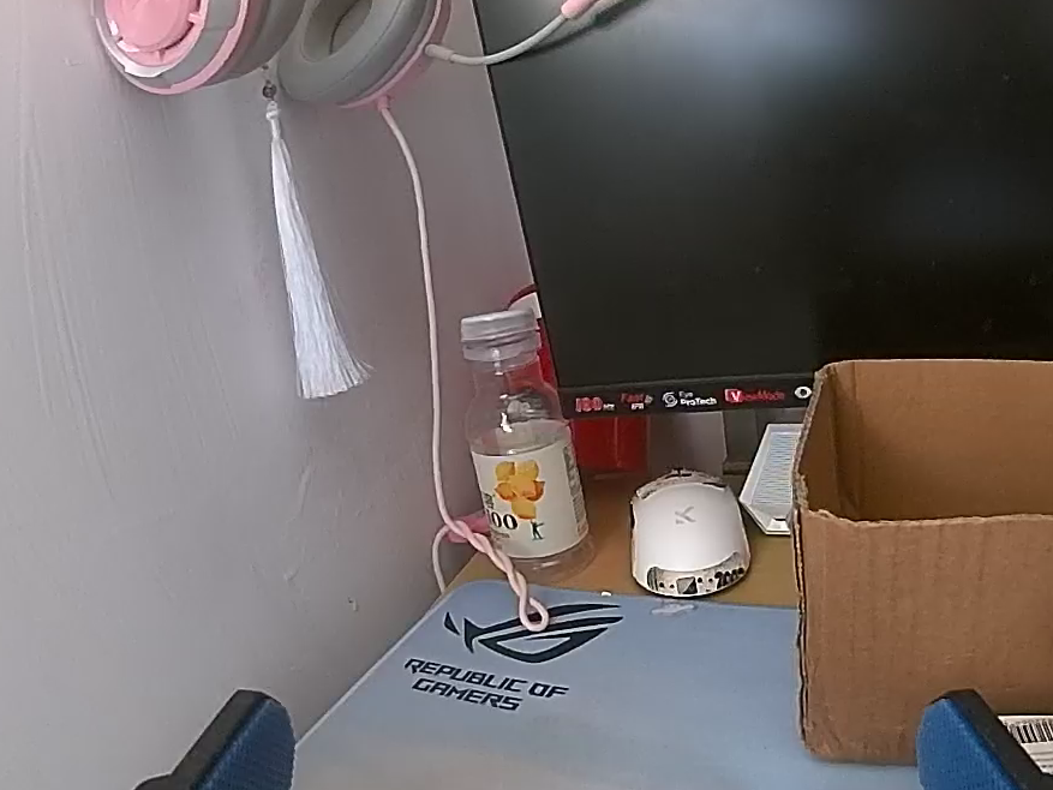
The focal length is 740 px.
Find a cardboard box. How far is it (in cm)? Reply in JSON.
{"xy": [1021, 534], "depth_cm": 18.0}
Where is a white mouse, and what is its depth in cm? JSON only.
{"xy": [687, 524], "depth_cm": 38.2}
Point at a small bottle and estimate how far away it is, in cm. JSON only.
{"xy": [513, 426], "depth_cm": 38.6}
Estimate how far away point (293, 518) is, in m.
0.349
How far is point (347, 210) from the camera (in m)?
0.361
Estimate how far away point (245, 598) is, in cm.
32.3
